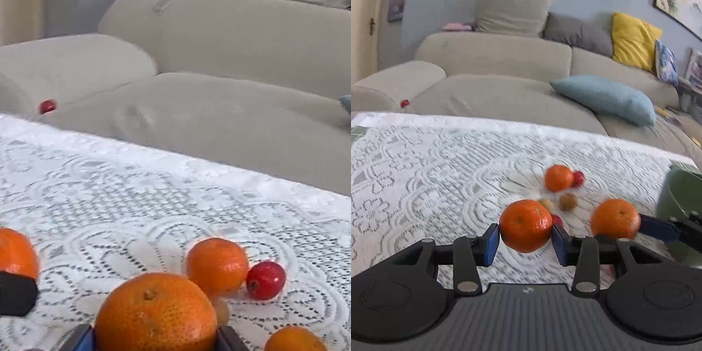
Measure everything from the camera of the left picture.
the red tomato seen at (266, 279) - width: 3.1 cm
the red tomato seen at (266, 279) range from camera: 30.8 cm
